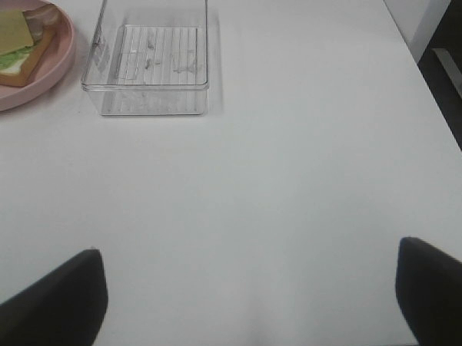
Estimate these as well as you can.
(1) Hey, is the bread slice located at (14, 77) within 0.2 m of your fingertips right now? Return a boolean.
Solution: false
